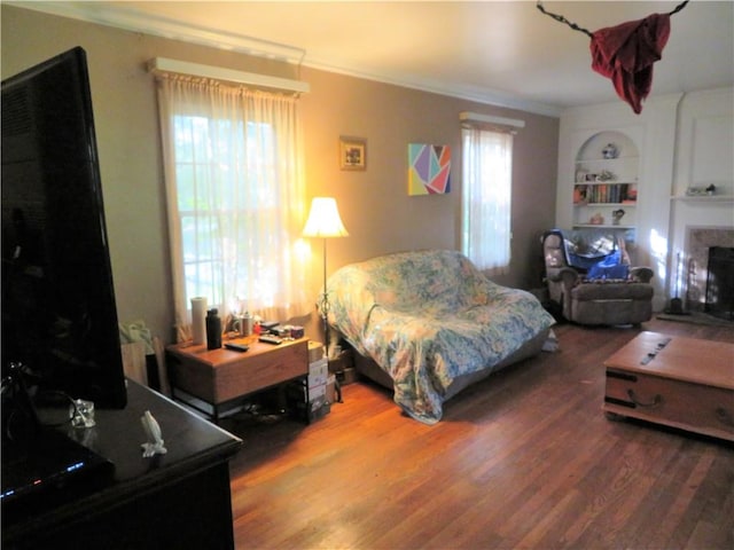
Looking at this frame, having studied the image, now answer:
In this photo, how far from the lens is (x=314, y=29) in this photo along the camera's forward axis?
10.0 feet

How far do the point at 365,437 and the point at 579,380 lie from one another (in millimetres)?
1800

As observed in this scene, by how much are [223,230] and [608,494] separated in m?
2.51

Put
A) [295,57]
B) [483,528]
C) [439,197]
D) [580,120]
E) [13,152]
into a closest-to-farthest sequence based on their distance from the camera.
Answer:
1. [13,152]
2. [483,528]
3. [295,57]
4. [439,197]
5. [580,120]

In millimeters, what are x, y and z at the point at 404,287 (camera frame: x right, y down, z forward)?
(295, 95, 4047)

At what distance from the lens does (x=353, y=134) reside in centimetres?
398

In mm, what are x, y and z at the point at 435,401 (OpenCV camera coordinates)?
(423, 785, 3162)

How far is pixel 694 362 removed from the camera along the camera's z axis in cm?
300

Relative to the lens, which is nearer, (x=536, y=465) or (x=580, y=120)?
(x=536, y=465)

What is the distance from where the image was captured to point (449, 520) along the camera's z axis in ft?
7.11

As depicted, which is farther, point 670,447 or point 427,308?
point 427,308

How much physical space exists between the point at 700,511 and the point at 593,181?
15.8ft

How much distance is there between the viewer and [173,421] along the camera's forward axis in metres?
1.07

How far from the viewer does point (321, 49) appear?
11.4 ft

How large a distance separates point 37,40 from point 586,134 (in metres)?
5.67

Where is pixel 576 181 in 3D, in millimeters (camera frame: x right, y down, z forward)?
(2612, -1166, 6371)

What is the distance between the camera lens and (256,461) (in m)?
2.71

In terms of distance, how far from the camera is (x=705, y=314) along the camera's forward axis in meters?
5.55

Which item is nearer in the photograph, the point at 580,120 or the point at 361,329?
the point at 361,329

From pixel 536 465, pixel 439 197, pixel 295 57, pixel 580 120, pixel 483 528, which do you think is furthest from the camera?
pixel 580 120

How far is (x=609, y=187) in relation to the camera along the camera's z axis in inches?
242

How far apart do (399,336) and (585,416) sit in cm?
126

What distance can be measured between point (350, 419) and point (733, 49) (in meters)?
3.80
